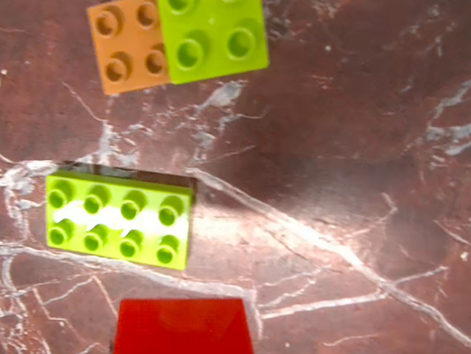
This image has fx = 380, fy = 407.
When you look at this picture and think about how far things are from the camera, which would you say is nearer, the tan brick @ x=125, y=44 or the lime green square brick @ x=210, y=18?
It looks like the lime green square brick is nearer.
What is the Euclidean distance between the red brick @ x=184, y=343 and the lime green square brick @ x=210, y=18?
That's roughly 8.7 cm.
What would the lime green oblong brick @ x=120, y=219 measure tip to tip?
Probably 6.4 cm.
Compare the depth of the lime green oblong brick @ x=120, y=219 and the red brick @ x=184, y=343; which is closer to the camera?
Closer: the red brick
